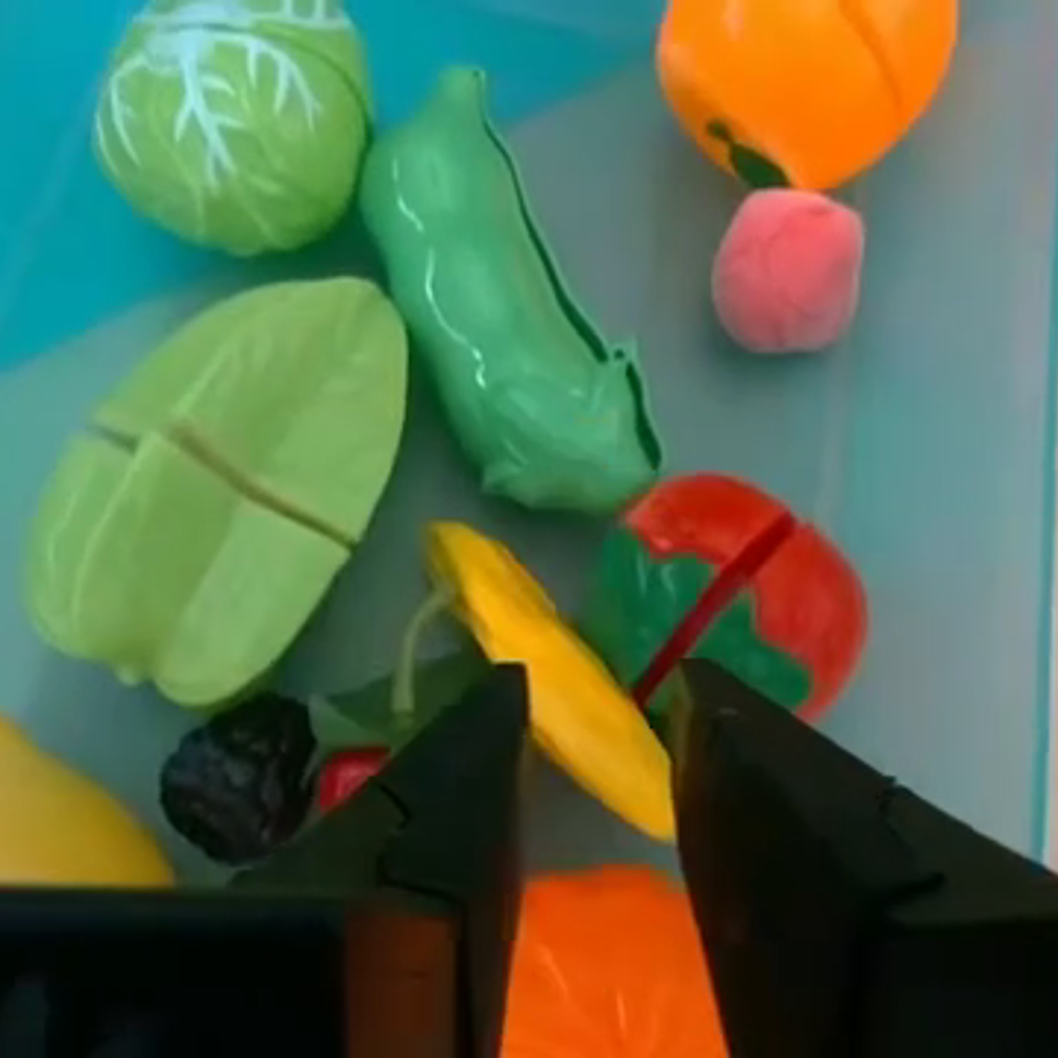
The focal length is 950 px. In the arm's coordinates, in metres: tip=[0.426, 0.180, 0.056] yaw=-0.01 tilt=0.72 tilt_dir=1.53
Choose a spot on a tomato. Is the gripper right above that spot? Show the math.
Tomato: pixel (745, 592)
Spot straight below the gripper: (584, 742)
Offset right in the picture ≈ 0.023 m
Offset up in the picture ≈ 0.019 m
Picture right, in the arm's axes = (cos(yaw), sin(yaw)) = (cos(-0.01), sin(-0.01)) = (1.000, -0.010)
Picture up, in the arm's axes = (-sin(yaw), cos(yaw)) = (0.010, 1.000)
Move = offset right * picture right + offset up * picture up = 0.023 * (1.000, -0.010) + 0.019 * (0.010, 1.000) = (0.023, 0.019) m
New position = tip + move = (0.426, 0.180) + (0.023, 0.019) = (0.449, 0.199) m
Length of the move = sqrt(0.023^2 + 0.019^2) = 0.030 m
Lined up (within 0.02 m)? 0.030 >= 0.02, so no
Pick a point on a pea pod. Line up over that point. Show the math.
Pea pod: pixel (509, 307)
Spot straight below the gripper: (584, 742)
Offset right in the picture ≈ -0.011 m
Offset up in the picture ≈ 0.070 m
Picture right, in the arm's axes = (cos(yaw), sin(yaw)) = (cos(-0.01), sin(-0.01)) = (1.000, -0.010)
Picture up, in the arm's axes = (-sin(yaw), cos(yaw)) = (0.010, 1.000)
Move = offset right * picture right + offset up * picture up = -0.011 * (1.000, -0.010) + 0.070 * (0.010, 1.000) = (-0.010, 0.070) m
New position = tip + move = (0.426, 0.180) + (-0.010, 0.070) = (0.416, 0.250) m
Length of the move = sqrt((-0.010)^2 + 0.070^2) = 0.071 m
Lined up before the move (within 0.02 m)? 0.071 >= 0.02, so no
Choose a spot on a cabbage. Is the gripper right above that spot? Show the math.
Cabbage: pixel (230, 121)
Spot straight below the gripper: (584, 742)
Offset right in the picture ≈ -0.057 m
Offset up in the picture ≈ 0.099 m
Picture right, in the arm's axes = (cos(yaw), sin(yaw)) = (cos(-0.01), sin(-0.01)) = (1.000, -0.010)
Picture up, in the arm's axes = (-sin(yaw), cos(yaw)) = (0.010, 1.000)
Move = offset right * picture right + offset up * picture up = -0.057 * (1.000, -0.010) + 0.099 * (0.010, 1.000) = (-0.056, 0.100) m
New position = tip + move = (0.426, 0.180) + (-0.056, 0.100) = (0.370, 0.280) m
Length of the move = sqrt((-0.056)^2 + 0.100^2) = 0.115 m
Lined up (within 0.02 m)? 0.115 >= 0.02, so no
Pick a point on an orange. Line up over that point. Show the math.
Orange: pixel (803, 74)
Spot straight below the gripper: (584, 742)
Offset right in the picture ≈ 0.041 m
Offset up in the picture ≈ 0.113 m
Picture right, in the arm's axes = (cos(yaw), sin(yaw)) = (cos(-0.01), sin(-0.01)) = (1.000, -0.010)
Picture up, in the arm's axes = (-sin(yaw), cos(yaw)) = (0.010, 1.000)
Move = offset right * picture right + offset up * picture up = 0.041 * (1.000, -0.010) + 0.113 * (0.010, 1.000) = (0.042, 0.113) m
New position = tip + move = (0.426, 0.180) + (0.042, 0.113) = (0.468, 0.293) m
Length of the move = sqrt(0.042^2 + 0.113^2) = 0.121 m
Lined up before the move (within 0.02 m)? 0.121 >= 0.02, so no
